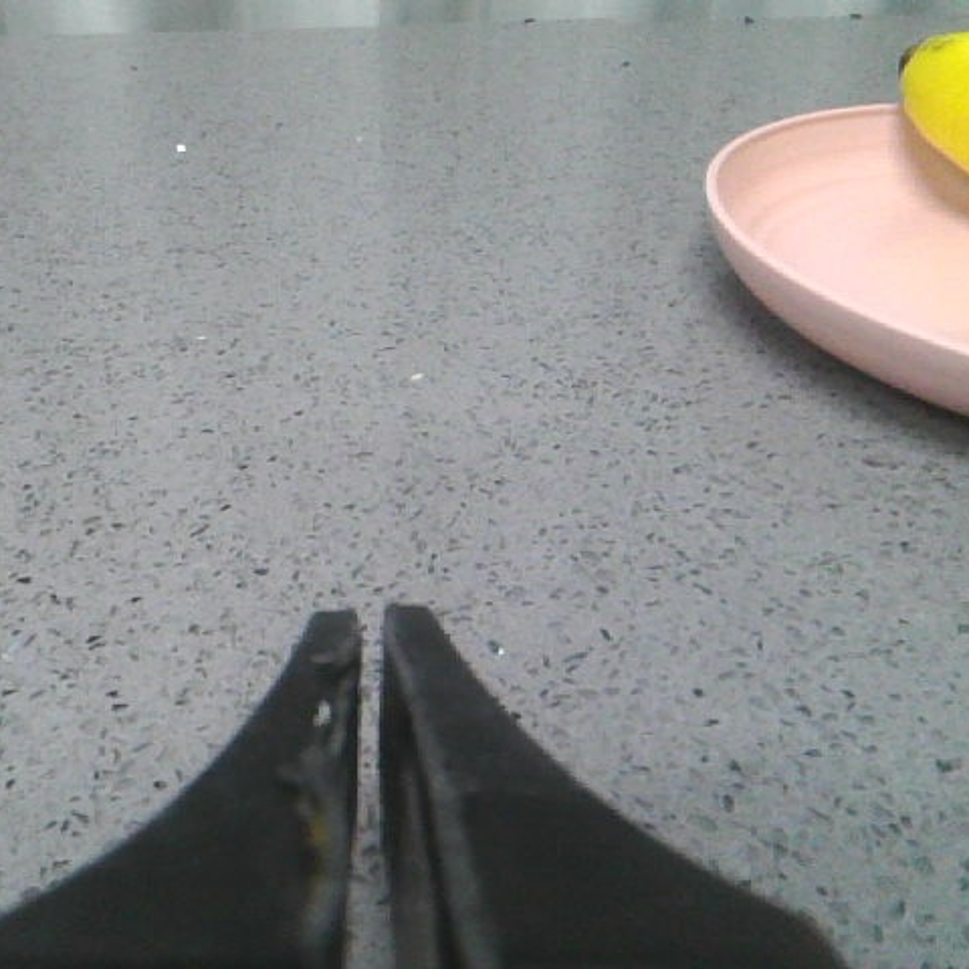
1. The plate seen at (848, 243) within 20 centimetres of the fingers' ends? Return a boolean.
false
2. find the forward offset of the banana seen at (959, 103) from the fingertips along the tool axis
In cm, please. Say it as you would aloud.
twenty-three centimetres
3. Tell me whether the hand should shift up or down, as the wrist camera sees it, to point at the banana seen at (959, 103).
up
